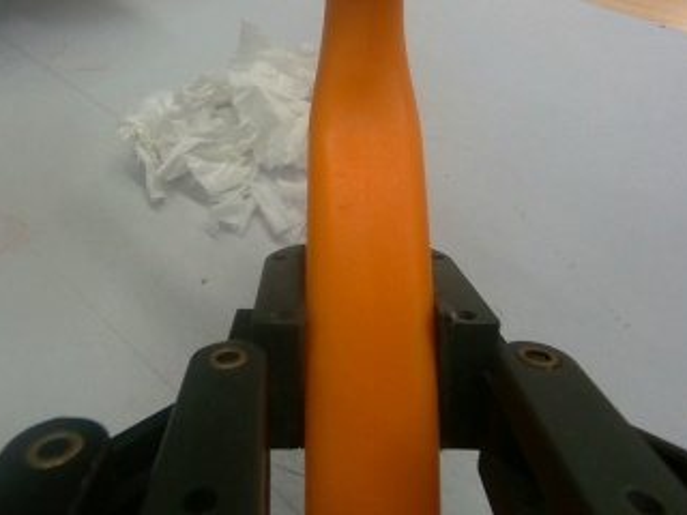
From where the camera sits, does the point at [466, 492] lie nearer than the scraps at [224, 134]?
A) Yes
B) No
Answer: A)
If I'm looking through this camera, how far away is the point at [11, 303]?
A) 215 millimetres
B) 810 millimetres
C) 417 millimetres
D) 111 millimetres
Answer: A)
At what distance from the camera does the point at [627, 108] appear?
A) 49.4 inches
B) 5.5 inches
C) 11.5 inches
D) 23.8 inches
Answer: C)
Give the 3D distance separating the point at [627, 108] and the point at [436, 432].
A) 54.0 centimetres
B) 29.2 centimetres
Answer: B)
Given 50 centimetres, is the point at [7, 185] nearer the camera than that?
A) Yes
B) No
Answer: A)
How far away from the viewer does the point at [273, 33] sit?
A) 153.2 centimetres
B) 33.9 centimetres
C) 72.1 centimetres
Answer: B)
